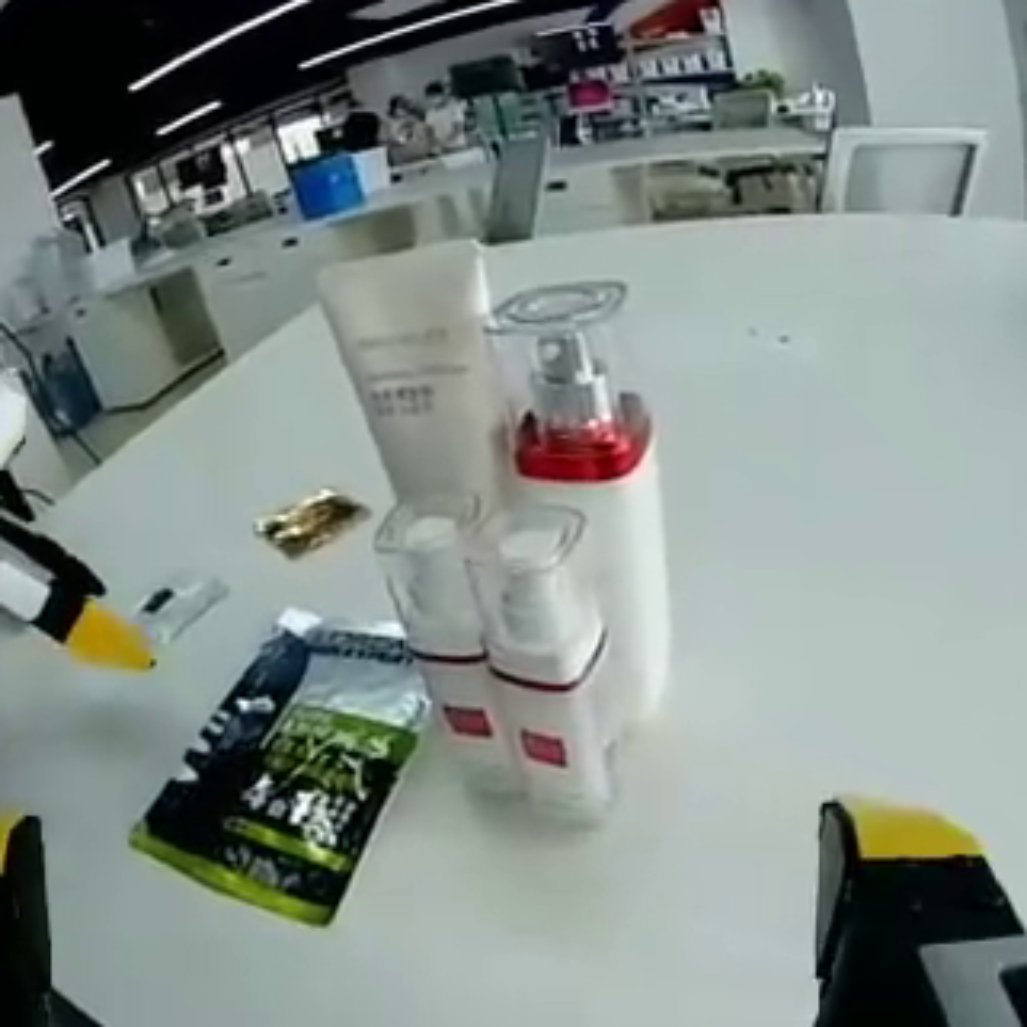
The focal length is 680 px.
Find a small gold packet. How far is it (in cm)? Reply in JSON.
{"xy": [318, 519], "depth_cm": 45.6}
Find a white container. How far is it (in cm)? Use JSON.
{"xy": [423, 539], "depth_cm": 18.3}
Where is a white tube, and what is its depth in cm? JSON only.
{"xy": [411, 311], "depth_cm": 19.8}
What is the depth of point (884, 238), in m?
0.701
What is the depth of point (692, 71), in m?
4.293
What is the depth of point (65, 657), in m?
0.400
